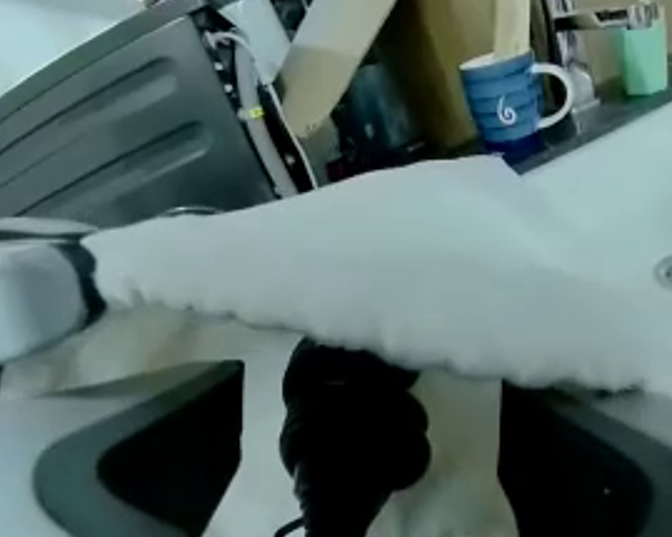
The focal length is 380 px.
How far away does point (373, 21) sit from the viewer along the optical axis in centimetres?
32.1

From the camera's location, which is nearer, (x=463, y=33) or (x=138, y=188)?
(x=463, y=33)

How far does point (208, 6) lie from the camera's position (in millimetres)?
404

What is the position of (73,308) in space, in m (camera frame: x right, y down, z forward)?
(-0.058, 0.011, 0.077)

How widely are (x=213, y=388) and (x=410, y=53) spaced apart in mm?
539

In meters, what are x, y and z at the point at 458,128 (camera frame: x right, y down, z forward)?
(0.182, -0.204, 0.512)

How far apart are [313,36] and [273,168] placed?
22.3 centimetres

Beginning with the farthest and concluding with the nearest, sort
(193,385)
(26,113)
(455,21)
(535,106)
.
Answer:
(26,113) > (455,21) > (535,106) > (193,385)

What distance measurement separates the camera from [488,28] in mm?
337

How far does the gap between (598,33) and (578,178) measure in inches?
6.96

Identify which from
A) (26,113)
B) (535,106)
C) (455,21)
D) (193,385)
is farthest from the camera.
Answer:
(26,113)

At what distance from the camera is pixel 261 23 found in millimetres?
1039

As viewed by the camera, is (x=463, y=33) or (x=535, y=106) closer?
(x=535, y=106)

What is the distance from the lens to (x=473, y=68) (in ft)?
0.98

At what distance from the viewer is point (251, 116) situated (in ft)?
1.57

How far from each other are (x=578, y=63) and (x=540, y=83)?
9.1cm

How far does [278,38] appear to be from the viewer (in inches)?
43.10

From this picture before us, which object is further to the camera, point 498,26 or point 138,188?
point 138,188

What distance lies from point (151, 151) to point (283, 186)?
193mm

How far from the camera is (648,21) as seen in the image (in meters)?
0.20

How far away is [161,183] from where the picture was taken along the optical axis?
1.646 ft

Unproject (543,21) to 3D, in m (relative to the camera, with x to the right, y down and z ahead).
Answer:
(0.212, -0.245, 0.293)

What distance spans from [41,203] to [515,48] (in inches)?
25.99
